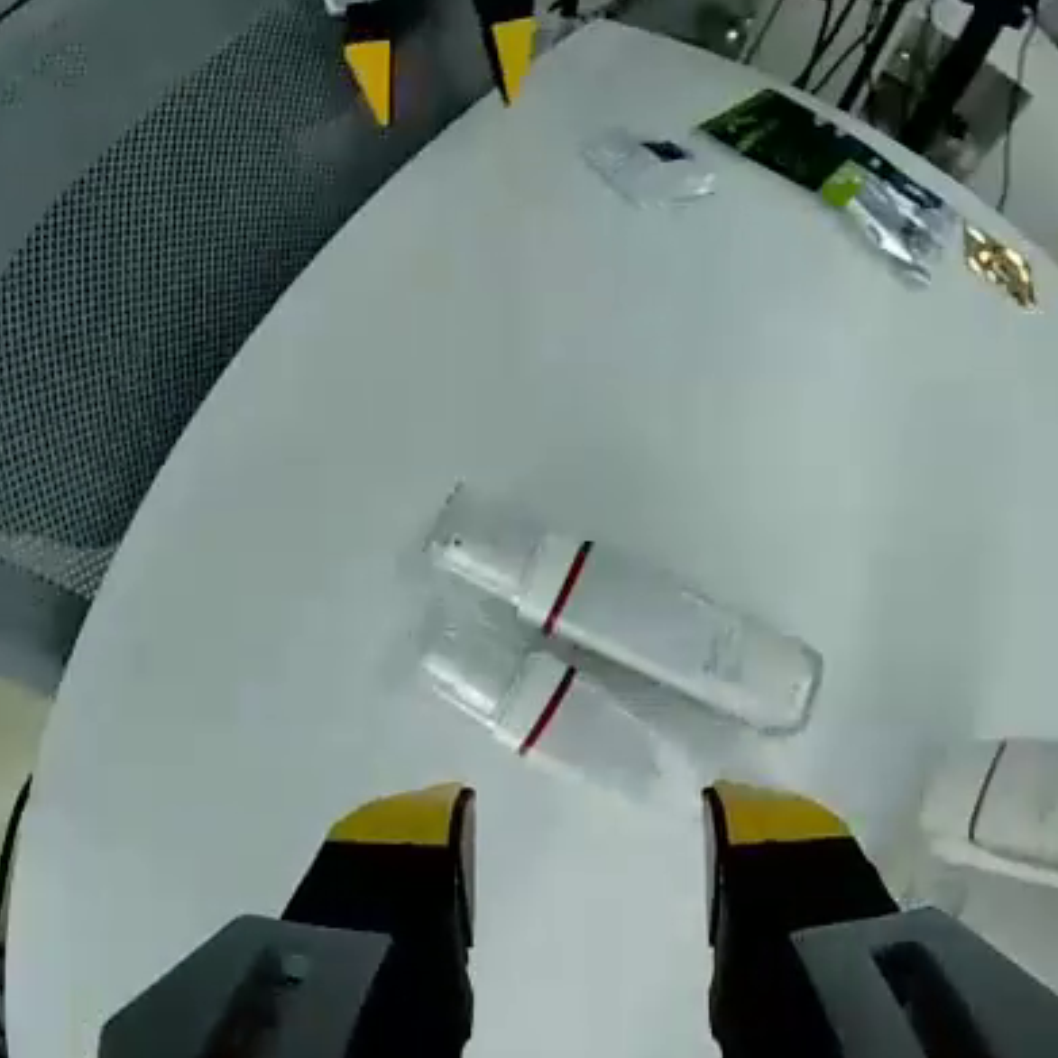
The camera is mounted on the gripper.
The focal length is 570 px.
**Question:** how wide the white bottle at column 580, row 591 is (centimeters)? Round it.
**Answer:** 3

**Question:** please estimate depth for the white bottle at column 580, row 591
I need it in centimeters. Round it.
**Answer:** 16

